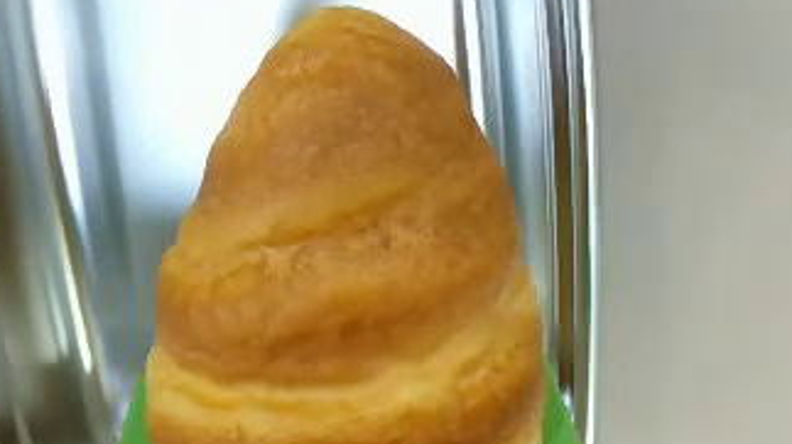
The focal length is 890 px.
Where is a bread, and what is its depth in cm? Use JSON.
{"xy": [346, 381], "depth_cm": 10.1}
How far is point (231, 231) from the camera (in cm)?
10.6
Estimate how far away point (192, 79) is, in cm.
20.6
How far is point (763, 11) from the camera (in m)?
0.201
